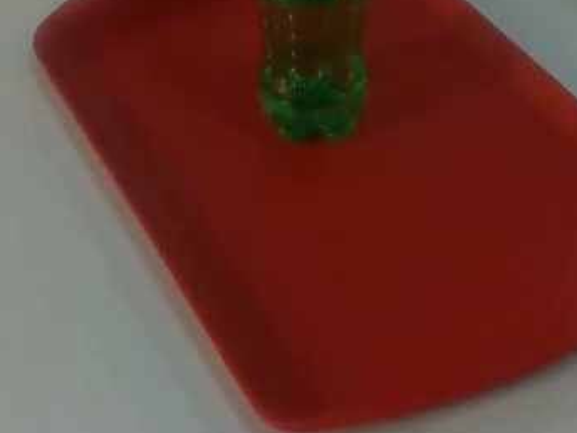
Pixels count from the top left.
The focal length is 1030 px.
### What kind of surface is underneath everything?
A plain, pale surface

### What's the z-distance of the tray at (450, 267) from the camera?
20.5 inches

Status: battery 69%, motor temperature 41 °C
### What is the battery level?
69%

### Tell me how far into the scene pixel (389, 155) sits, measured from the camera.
22.9 inches

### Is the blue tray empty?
The tray is red, not blue, and it has a bottle on it.

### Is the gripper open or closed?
The gripper isn't visible in the photo, so I can't tell.

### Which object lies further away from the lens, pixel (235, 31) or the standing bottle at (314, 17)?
pixel (235, 31)

